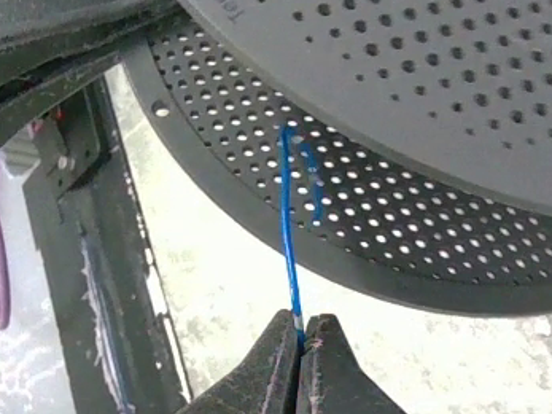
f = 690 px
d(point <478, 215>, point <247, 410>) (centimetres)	10.3
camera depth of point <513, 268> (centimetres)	16.7
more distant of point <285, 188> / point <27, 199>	point <27, 199>
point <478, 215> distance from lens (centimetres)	17.2
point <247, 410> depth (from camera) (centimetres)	8.9
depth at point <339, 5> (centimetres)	11.3
